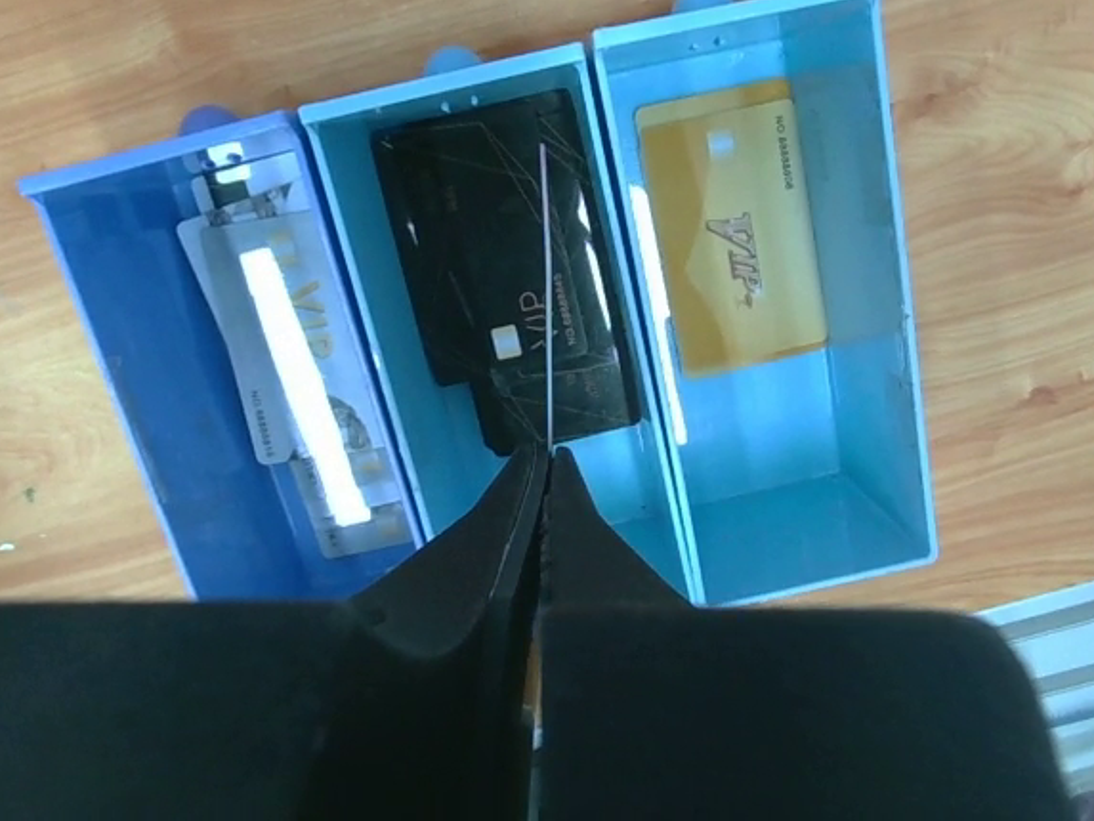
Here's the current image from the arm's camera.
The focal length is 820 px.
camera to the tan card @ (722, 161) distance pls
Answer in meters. The camera is 0.281 m from the tan card @ (722, 161).
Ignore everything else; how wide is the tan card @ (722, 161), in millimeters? Around 54 mm, I'd say.
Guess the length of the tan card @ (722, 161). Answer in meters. Estimated 0.095 m.
